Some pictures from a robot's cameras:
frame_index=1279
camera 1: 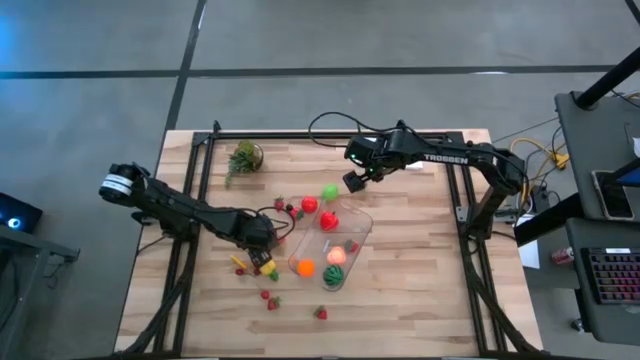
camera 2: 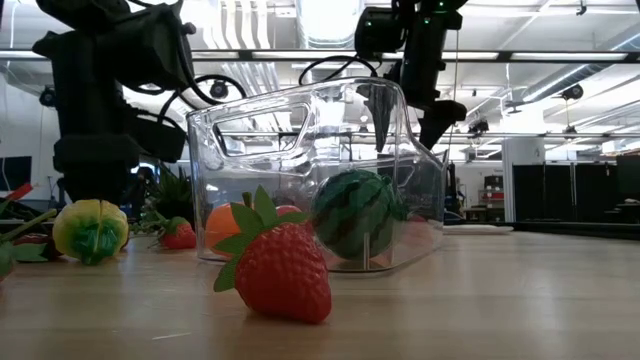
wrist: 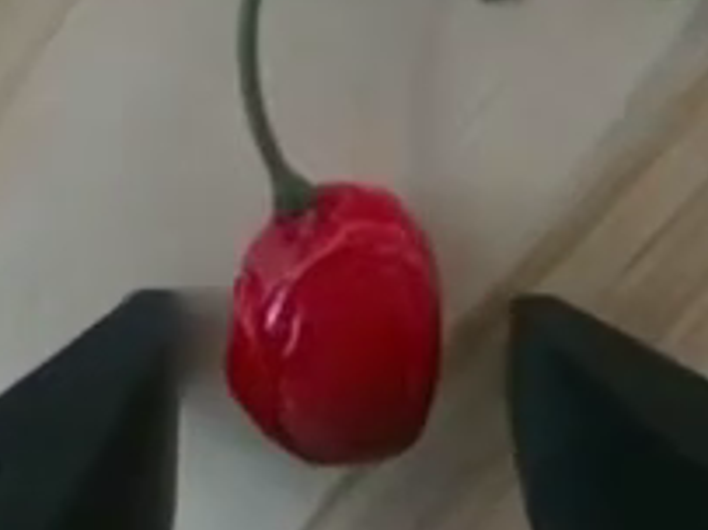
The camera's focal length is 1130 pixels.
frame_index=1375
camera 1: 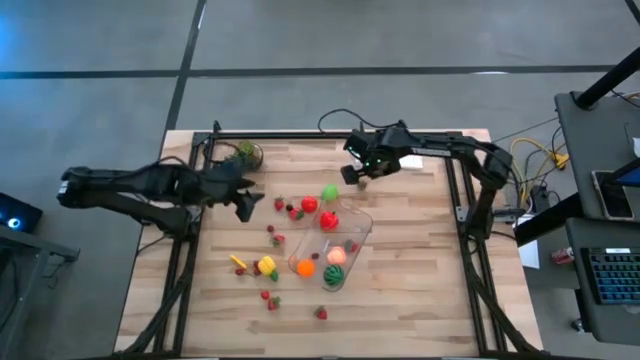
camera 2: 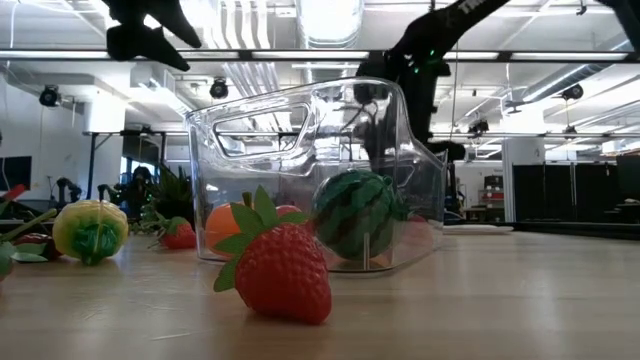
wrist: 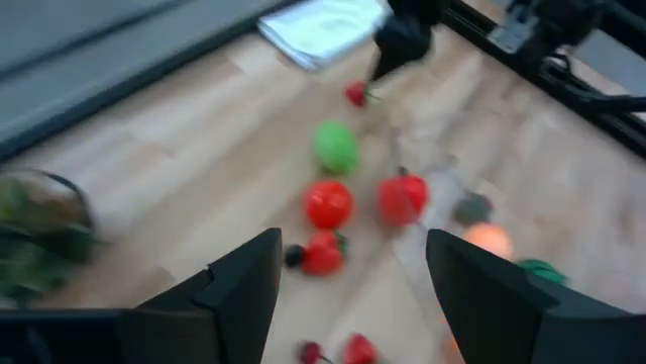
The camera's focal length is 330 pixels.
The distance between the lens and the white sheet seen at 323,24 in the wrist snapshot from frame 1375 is 53.7 centimetres.
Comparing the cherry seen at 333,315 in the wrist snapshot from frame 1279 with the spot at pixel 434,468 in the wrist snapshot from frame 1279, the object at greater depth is the spot at pixel 434,468 in the wrist snapshot from frame 1279.
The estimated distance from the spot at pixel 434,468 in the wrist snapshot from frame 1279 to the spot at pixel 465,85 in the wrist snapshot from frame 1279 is 3.9 centimetres.
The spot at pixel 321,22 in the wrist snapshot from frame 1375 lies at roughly 53.8 centimetres from the camera.
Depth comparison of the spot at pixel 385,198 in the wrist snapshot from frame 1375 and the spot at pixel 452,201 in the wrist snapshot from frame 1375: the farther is the spot at pixel 452,201 in the wrist snapshot from frame 1375.
